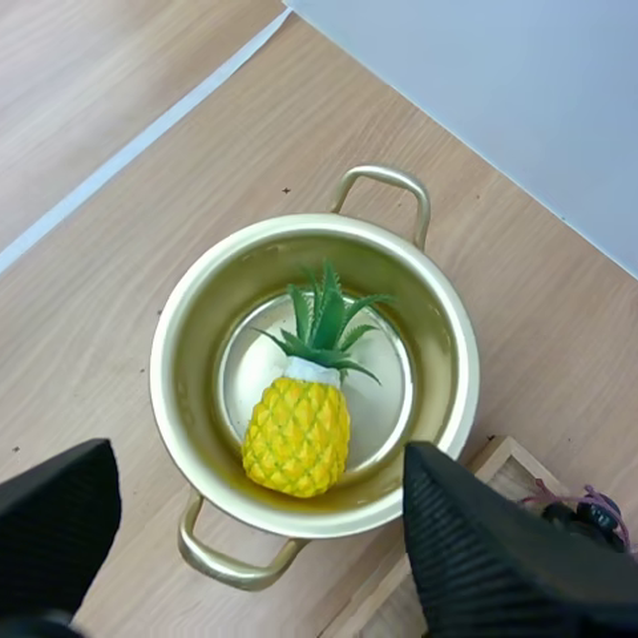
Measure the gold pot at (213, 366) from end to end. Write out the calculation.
Real size ≈ 16.4 cm
Opposite edges: (169, 452), (458, 298)
Size in pixels = sqrt((458 - 169)^2 + (452 - 298)^2) = 327 px
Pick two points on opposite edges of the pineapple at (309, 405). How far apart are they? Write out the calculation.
Real size ≈ 12.0 cm
Opposite edges: (294, 495), (333, 270)
Size in pixels = sqrt((333 - 294)^2 + (495 - 270)^2) = 228 px
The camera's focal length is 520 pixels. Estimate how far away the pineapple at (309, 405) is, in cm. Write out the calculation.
Distance from the camera = focal length * real size / size in pixels = 520 * 12.0 / 228 = 27.4 cm
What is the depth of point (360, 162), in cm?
37.2
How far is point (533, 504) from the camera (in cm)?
30.2
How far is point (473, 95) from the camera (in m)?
0.334
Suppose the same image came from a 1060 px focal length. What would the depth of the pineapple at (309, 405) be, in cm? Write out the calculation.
Distance from the camera = focal length * real size / size in pixels = 1060 * 12.0 / 228 = 55.8 cm
